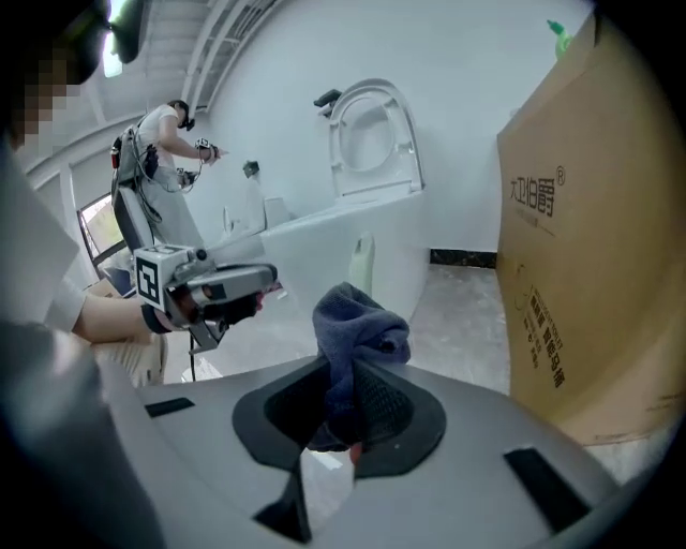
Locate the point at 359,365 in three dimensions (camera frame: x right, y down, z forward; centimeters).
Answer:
(0.9, 5.5, 9.2)

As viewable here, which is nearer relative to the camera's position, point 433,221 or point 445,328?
point 445,328

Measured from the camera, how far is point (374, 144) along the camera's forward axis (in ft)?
1.79

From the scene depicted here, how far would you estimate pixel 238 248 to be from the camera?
1.01m

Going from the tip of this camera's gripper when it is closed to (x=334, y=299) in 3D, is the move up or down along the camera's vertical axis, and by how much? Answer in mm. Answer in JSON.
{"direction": "up", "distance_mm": 35}

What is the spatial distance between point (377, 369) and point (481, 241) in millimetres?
916

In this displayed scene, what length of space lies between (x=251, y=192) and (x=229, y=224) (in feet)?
2.36

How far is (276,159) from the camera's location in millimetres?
1165

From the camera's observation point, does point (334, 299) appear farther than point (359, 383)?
Yes

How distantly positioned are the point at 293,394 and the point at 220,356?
0.79 m

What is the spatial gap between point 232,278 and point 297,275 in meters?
0.14

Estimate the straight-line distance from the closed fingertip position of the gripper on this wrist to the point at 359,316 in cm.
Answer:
3.0

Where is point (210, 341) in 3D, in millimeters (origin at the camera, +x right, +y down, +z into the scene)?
(-183, 91, 175)

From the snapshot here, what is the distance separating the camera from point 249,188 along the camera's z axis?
1.17 meters

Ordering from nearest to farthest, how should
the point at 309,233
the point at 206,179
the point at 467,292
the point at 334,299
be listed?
the point at 334,299
the point at 309,233
the point at 467,292
the point at 206,179

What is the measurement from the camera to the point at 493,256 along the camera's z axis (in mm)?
654

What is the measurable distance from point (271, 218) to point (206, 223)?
146.3 centimetres

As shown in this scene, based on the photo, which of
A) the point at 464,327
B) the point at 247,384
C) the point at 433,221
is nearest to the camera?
the point at 247,384

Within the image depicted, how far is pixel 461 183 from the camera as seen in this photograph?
0.60 m

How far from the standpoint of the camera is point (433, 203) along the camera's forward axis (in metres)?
0.73

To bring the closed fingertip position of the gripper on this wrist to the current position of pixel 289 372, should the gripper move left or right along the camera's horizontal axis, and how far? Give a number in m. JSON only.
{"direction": "left", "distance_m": 0.023}

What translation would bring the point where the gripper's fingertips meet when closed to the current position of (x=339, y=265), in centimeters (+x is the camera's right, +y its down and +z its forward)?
(-0.2, -6.9, 16.9)

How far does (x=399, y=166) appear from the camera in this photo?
49.3 cm

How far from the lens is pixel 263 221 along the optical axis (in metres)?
1.11

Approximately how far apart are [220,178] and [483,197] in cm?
292.5

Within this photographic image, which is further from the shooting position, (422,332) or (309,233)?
(422,332)

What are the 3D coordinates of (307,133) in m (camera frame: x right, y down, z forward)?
(-0.261, -0.986, 0.902)
